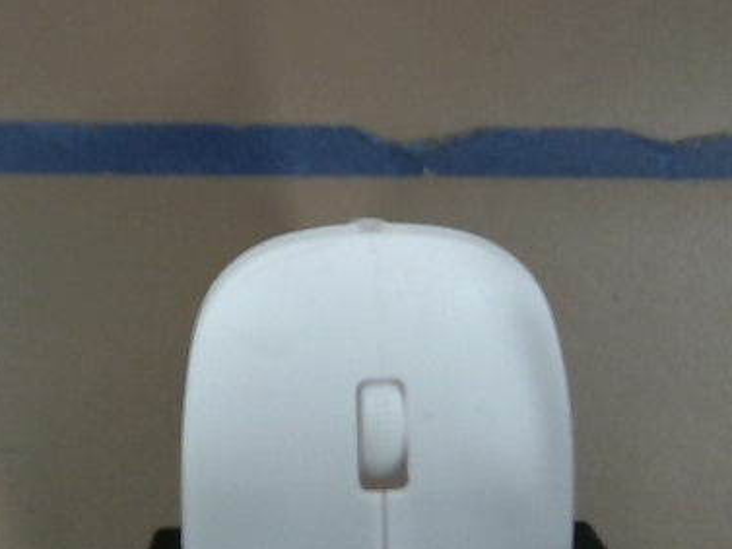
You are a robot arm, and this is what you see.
Prompt: What is the depth value of the point at column 210, row 18? Use cm. Number only.
Response: 16.7

Prompt: Say whether the point at column 206, row 130 is located less than 20 cm from the camera that shot this. Yes or no?
Response: yes

Prompt: How far does the camera sit from the point at column 265, row 260? Use cm. Number only.
Response: 13.6

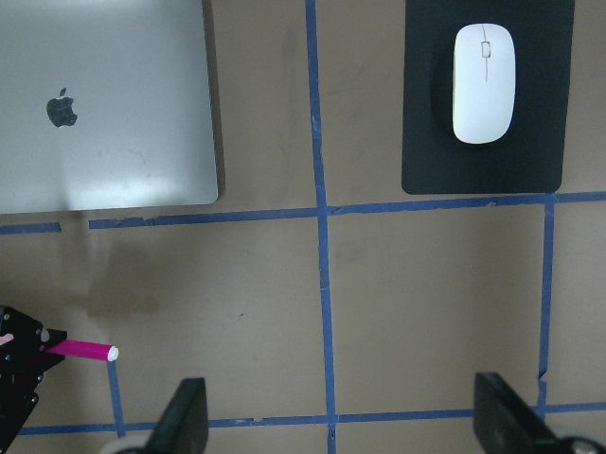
Prompt: What is the depth value of the point at column 423, row 222? Use cm. Number only.
Response: 46.4

Prompt: Say whether the point at column 479, row 27 is located less than 20 cm from the camera that shot this. Yes or no?
Response: no

Prompt: How far does the camera sit from the point at column 281, row 178? Use cm. Number only.
Response: 45.8

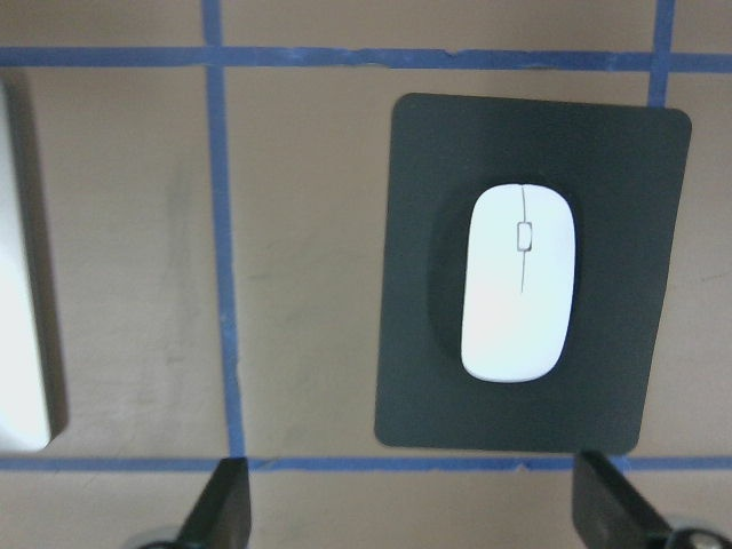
Prompt: What is the depth value of the point at column 222, row 195? Use cm. Number only.
Response: 29.3

Prompt: Say whether the point at column 429, row 450 is located less than 80 cm from the camera that shot this. Yes or no?
Response: yes

Prompt: How far does the camera sit from the point at column 453, row 475? Use cm. Number only.
Response: 33.3

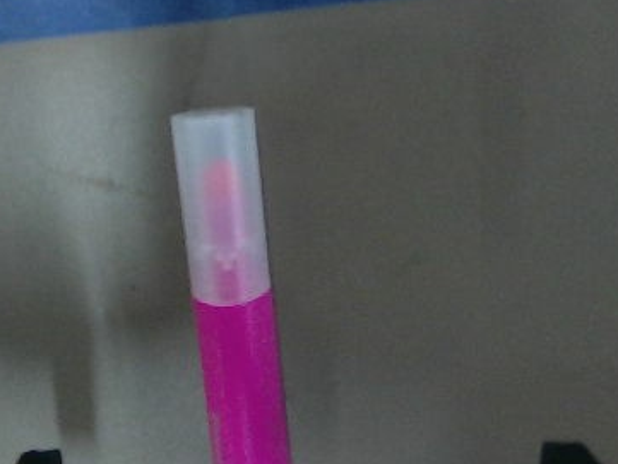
Prompt: What is the depth value of the point at column 21, row 315? Use cm. Number only.
Response: 16.5

Prompt: Say whether the point at column 286, row 456 is located less than 28 cm from the camera that shot this. Yes or no?
Response: yes

Prompt: How far does the camera sit from the point at column 88, row 142? Use cm. Number only.
Response: 15.5

